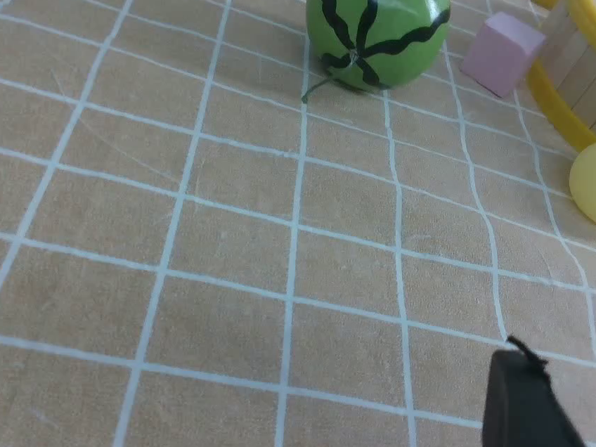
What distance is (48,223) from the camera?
23.2 cm

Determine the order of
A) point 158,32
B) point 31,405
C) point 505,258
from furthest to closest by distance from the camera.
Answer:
point 158,32 > point 505,258 > point 31,405

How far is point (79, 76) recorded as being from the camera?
290 millimetres

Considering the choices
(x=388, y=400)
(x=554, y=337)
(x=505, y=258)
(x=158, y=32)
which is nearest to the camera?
(x=388, y=400)

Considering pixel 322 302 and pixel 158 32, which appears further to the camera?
pixel 158 32

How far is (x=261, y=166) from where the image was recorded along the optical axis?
0.289m

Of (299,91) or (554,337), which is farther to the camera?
(299,91)

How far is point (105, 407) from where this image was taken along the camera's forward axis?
0.195 m

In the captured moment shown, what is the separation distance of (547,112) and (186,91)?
24.7 cm

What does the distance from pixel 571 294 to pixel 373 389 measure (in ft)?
0.426

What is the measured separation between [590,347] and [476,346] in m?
0.063

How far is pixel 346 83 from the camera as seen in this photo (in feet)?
1.152

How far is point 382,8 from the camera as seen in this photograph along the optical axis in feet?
1.018

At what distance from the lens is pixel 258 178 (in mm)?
284

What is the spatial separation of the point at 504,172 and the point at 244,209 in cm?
16.6

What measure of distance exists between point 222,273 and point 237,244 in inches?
0.65

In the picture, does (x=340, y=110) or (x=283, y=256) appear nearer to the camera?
(x=283, y=256)

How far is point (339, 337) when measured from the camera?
240 mm

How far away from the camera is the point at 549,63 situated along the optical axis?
0.421 meters

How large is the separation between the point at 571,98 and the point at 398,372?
256mm

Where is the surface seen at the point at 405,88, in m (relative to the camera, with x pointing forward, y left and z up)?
(0.380, -0.065, 0.081)

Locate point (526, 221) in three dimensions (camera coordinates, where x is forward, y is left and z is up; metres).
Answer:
(0.330, -0.121, 0.001)

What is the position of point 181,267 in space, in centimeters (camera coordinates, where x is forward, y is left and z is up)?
(23.8, 4.3, -1.6)
